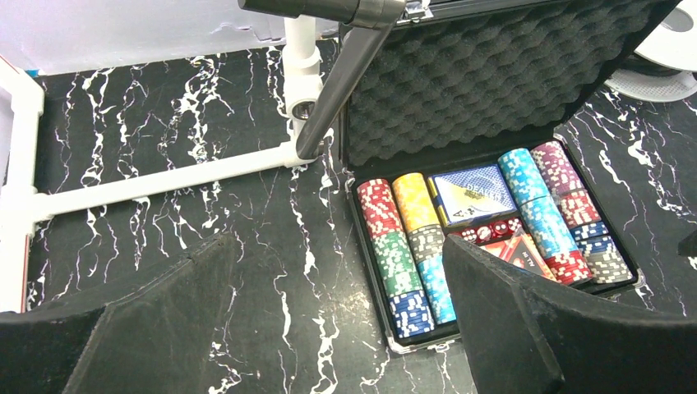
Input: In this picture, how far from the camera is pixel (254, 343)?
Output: It's 392 mm away.
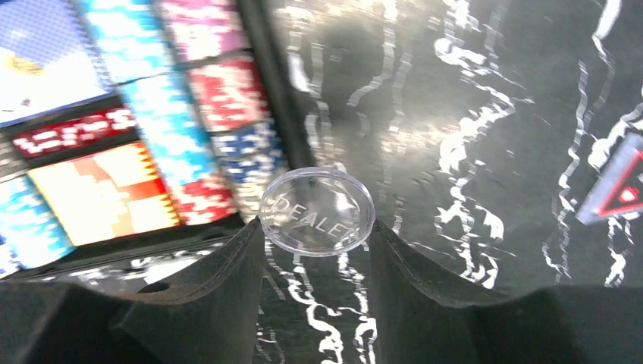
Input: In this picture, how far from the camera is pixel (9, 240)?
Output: It's 242 mm away.
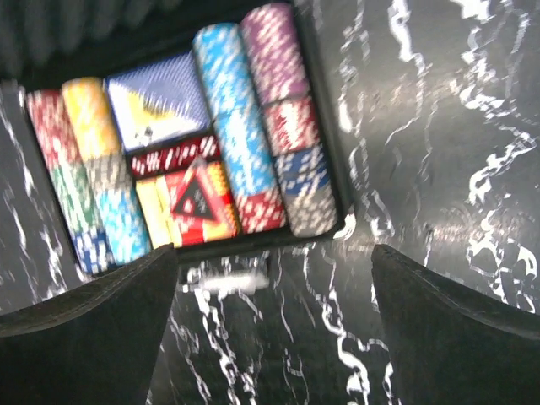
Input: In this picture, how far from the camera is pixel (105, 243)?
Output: It's 371 mm away.
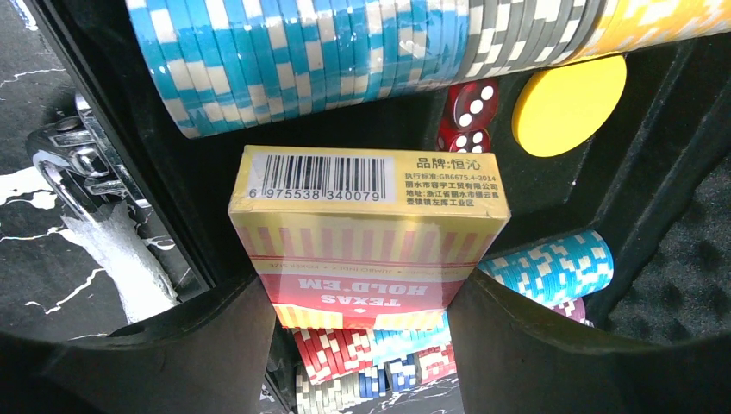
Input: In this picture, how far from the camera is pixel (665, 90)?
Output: It's 148 mm away.
